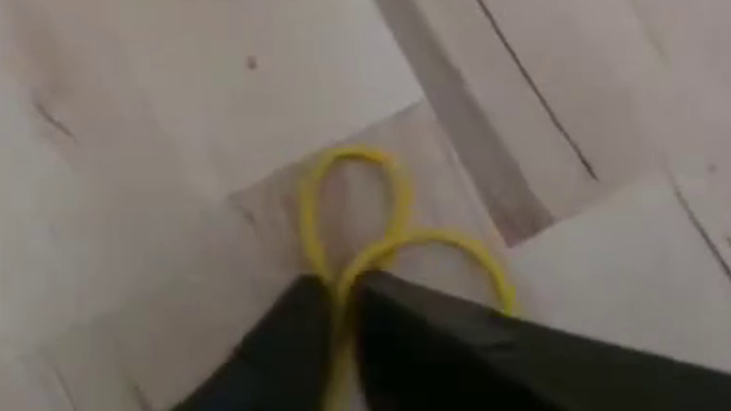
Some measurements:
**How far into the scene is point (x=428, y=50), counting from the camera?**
roughly 10.2 centimetres

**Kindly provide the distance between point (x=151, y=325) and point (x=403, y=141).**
roughly 4.9 centimetres

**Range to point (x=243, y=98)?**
roughly 9.6 centimetres

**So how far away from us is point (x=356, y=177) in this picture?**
roughly 9.9 centimetres

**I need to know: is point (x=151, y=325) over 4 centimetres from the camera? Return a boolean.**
true

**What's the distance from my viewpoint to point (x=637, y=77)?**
roughly 10.8 centimetres

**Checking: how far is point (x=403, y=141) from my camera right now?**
roughly 10.0 centimetres

